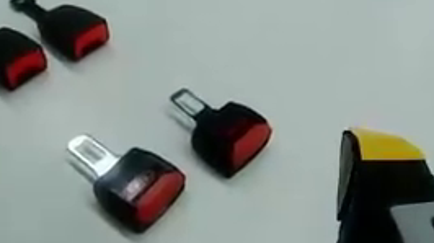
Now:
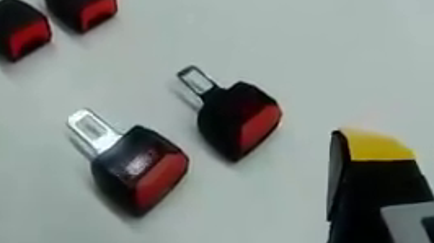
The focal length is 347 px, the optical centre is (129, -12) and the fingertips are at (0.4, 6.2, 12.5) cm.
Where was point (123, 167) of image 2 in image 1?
[123, 187]
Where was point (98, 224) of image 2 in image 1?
[101, 242]
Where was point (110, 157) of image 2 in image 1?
[110, 178]
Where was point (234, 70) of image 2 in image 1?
[225, 90]
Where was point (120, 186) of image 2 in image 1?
[122, 205]
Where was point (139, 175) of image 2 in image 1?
[139, 194]
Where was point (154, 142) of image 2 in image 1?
[151, 163]
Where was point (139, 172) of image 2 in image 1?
[139, 191]
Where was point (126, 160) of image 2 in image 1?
[126, 181]
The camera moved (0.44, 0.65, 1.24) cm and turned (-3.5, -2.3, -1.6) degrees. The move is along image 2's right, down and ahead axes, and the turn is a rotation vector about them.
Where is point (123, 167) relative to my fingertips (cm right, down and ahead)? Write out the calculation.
Same point in image 1: (123, 187)
Lens distortion: too large to triangulate
Depth ≈ 18.7 cm
Right of the camera ≈ -0.4 cm
Down from the camera ≈ 10.7 cm
From the fingertips = (right, down, depth) − fingertips = (-0.4, 10.7, 18.7) − (0.4, 6.2, 12.5) = (-0.8, 4.5, 6.2) cm
Between the fingers? no
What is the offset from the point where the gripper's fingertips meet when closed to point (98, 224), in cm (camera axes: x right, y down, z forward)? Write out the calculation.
Same point in image 1: (101, 242)
Lens distortion: too large to triangulate
Depth ≈ 17.8 cm
Right of the camera ≈ -1.9 cm
Down from the camera ≈ 14.6 cm
From the fingertips = (right, down, depth) − fingertips = (-1.9, 14.6, 17.8) − (0.4, 6.2, 12.5) = (-2.3, 8.4, 5.3) cm
Between the fingers? no
